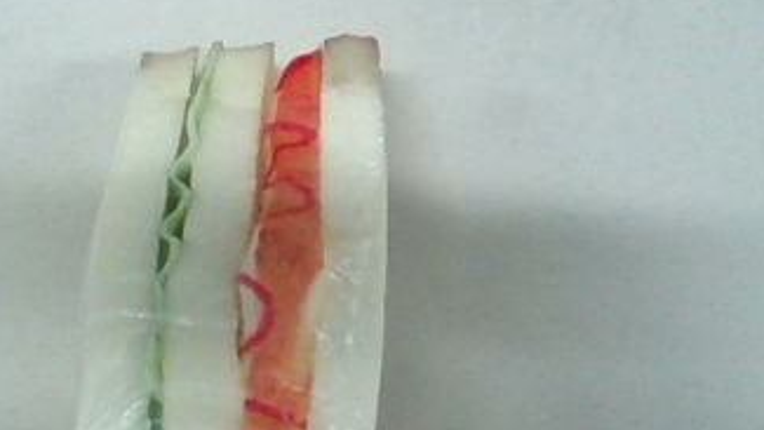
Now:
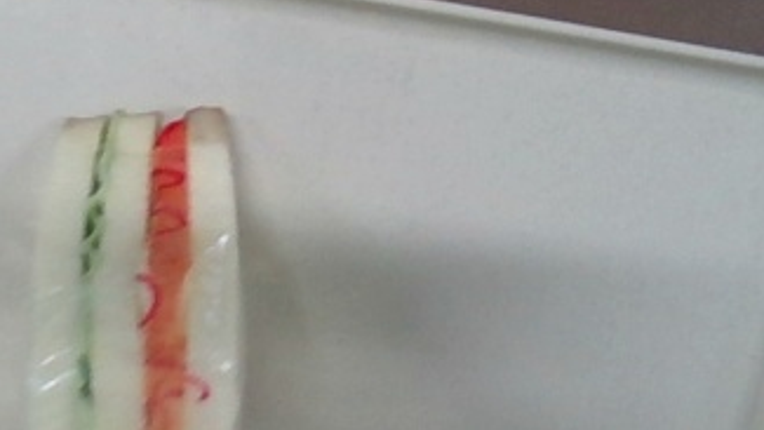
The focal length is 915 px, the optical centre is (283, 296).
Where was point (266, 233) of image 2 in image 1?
[445, 220]
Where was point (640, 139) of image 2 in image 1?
out of view
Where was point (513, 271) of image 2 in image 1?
[756, 264]
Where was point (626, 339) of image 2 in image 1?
out of view
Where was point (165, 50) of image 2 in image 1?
out of view
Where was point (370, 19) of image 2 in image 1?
out of view
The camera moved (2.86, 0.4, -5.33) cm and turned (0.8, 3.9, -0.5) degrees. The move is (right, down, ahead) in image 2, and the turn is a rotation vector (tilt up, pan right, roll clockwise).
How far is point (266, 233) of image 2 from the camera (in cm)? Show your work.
Match in image 1: (445, 220)
Lens distortion: small
With the camera's turn undone = (445, 220) rotated by (-0.8, -3.9, 0.5) degrees = (382, 235)
Disparity in x = 382 - 266 = 116 px
Pixels from centre = 382 - 283 = 99 px
Depth = (focal length * move right - pixels from centre * move ahead) / disparity = (915 * 2.86 - 99 * (-5.33)) / 116 = (2616.9 - (-527.67)) / 116 = 3144.57 / 116 = 27.1 cm
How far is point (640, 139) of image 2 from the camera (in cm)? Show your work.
Match in image 1: out of view, so can't triangulate
Depth: about 27.4 cm
